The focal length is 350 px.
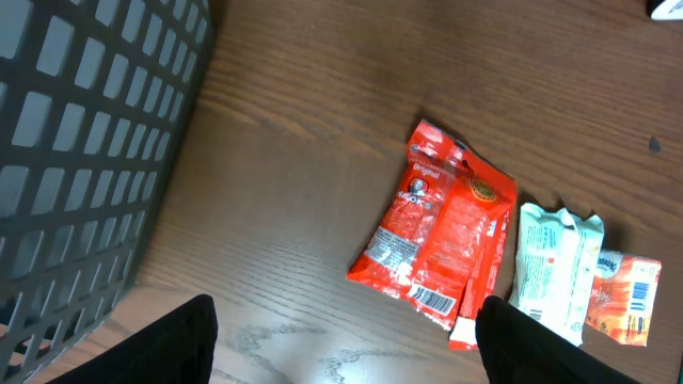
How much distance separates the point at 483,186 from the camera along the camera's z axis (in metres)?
0.318

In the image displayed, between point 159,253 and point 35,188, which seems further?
point 159,253

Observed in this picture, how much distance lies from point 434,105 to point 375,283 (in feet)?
0.603

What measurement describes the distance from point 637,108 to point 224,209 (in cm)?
42.3

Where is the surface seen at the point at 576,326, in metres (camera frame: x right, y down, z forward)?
(0.217, 0.126, 0.320)

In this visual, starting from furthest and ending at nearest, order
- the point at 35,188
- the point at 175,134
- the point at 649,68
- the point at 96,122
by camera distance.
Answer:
the point at 649,68 → the point at 175,134 → the point at 96,122 → the point at 35,188

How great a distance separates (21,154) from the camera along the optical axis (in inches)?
6.30

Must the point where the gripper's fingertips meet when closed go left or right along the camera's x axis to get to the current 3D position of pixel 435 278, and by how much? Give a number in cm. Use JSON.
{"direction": "right", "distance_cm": 8.4}

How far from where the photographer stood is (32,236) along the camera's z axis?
0.599 ft

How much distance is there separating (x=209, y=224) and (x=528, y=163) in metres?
0.324

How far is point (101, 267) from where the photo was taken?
0.264m

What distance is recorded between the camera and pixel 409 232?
1.025 feet

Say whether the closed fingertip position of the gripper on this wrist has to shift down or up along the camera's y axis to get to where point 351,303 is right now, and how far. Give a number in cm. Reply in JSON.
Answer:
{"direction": "down", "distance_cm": 7.7}

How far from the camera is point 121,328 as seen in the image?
350mm

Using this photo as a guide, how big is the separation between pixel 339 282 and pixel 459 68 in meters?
0.243

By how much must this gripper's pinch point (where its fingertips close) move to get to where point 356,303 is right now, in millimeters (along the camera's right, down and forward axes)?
(14, 77, 251)

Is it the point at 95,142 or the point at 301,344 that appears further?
the point at 301,344

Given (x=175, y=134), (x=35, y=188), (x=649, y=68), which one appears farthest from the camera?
(x=649, y=68)

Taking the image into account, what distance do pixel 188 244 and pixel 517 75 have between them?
37.0cm

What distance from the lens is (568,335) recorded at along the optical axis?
1.055 feet

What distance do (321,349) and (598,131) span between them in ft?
1.150

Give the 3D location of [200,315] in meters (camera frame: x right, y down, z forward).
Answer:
(-0.037, 0.032, 0.089)

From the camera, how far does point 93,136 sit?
20.3 centimetres

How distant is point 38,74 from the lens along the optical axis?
0.155 metres

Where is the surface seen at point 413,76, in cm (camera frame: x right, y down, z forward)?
(6.9, -11.6, 34.4)

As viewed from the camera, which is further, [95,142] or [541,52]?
[541,52]

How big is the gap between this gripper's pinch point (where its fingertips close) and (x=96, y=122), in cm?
19.4
